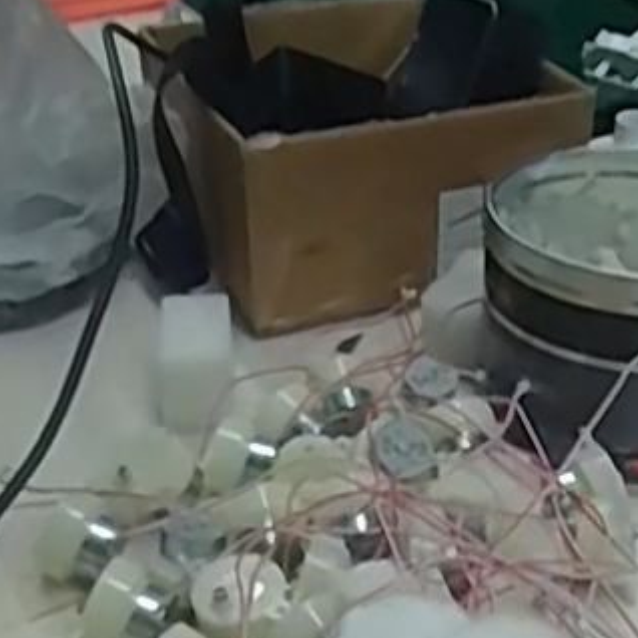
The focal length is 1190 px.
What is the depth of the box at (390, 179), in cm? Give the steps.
Endpoints: (166, 100), (593, 100)
Real size ≈ 24.3 cm
Size in pixels = 593 - 166 = 427 px
Depth = focal length * real size / size in pixels = 1190 * 24.3 / 427 = 67.7 cm
